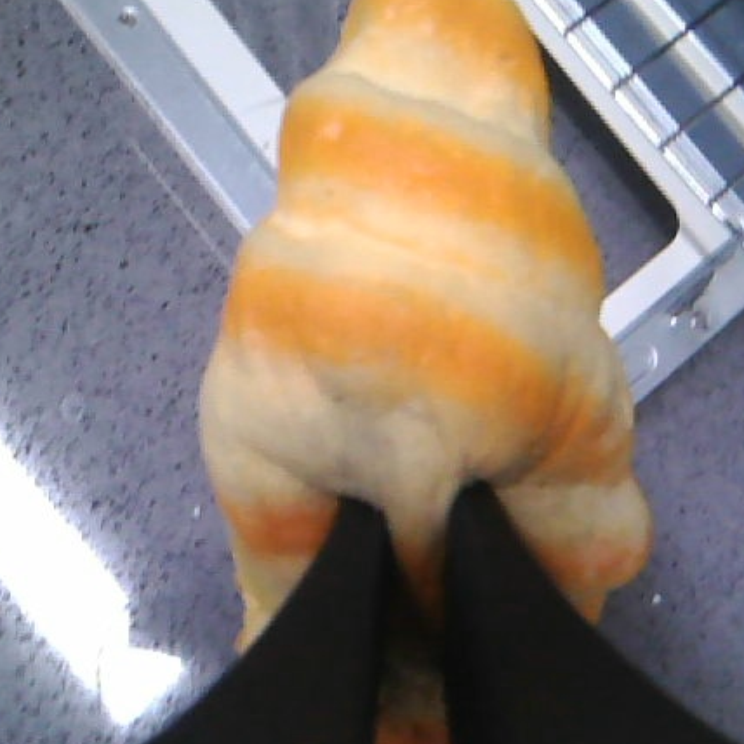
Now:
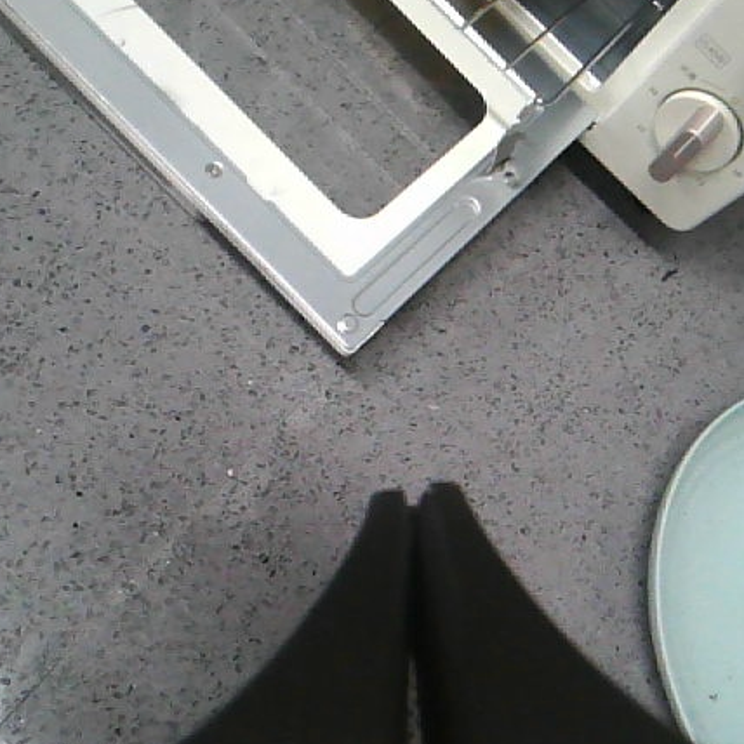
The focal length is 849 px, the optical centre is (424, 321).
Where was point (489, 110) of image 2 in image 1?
[682, 227]
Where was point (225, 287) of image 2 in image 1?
hidden
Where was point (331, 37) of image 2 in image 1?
hidden
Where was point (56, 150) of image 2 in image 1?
[188, 250]
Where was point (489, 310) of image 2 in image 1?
[654, 459]
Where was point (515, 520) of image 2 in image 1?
hidden
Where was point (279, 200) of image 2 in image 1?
hidden
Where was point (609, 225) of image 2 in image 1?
out of view
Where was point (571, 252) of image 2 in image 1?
out of view
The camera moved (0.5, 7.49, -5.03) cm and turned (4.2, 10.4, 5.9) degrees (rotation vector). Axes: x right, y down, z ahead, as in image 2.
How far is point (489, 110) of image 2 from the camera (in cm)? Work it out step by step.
Same point in image 1: (682, 227)
Lens distortion: small
With the camera's turn undone = (682, 227) rotated by (-4.2, -10.4, -5.9) degrees = (513, 275)
Parallax in y = 275 - 110 = 165 px
Pixels from centre = 275 - 321 = -46 px
Depth = (focal length * move down - pixels from centre * move ahead) / parallax = (849 * 7.49 - (-46) * (-5.03)) / 165 = (6359.01 - 231.38) / 165 = 6127.63 / 165 = 37.1 cm
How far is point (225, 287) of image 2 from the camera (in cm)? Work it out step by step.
Same point in image 1: hidden, so can't triangulate
Depth by eye ~ 33.9 cm
